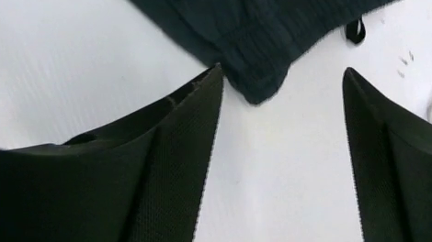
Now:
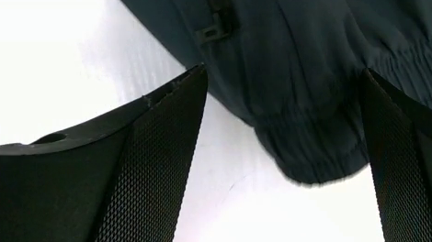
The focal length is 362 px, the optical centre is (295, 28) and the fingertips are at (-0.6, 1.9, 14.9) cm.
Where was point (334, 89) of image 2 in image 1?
[270, 3]
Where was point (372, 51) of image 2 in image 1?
out of view
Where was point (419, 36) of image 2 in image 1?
out of view
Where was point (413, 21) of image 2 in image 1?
out of view
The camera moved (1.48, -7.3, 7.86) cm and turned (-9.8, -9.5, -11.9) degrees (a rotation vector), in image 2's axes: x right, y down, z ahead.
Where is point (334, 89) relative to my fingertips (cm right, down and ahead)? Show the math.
Match in image 1: (270, 3)
Lens distortion: small
Without the rotation = (270, 3) rotated by (9.8, 9.5, 11.9) degrees = (343, -59)
Parallax in y = -59 − 89 = -148 px
Pixels from centre = -59 − 28 = -87 px
Depth = (focal length × move down − pixels from centre × move ahead) ÷ parallax = (362 × (-7.3) − (-87) × 7.86) ÷ (-148) = (-2642.6 − (-683.82)) ÷ (-148) = -1958.78 ÷ (-148) = 13.2 cm
Right of the camera = (x − centre x) × depth ÷ focal length = (334 − 295) × 13.2 ÷ 362 = 1.4 cm
Down from the camera = (y − centre y) × depth ÷ focal length = (89 − 28) × 13.2 ÷ 362 = 2.2 cm
From the fingertips = (right, down, depth) − fingertips = (1.4, 2.2, 13.2) − (-0.6, 1.9, 14.9) = (2.0, 0.3, -1.7) cm
Between the fingers? maybe
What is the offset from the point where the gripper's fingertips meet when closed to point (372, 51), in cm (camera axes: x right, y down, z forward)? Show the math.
Match in image 1: out of view, so can't triangulate
Estimated depth ≈ 14.9 cm
Right of the camera = (x − centre x) × depth ÷ focal length = (372 − 295) × 14.9 ÷ 362 = 3.2 cm
Down from the camera = (y − centre y) × depth ÷ focal length = (51 − 28) × 14.9 ÷ 362 = 0.9 cm
From the fingertips = (right, down, depth) − fingertips = (3.2, 0.9, 14.9) − (-0.6, 1.9, 14.9) = (3.8, -1.0, 0.0) cm
Between the fingers? maybe
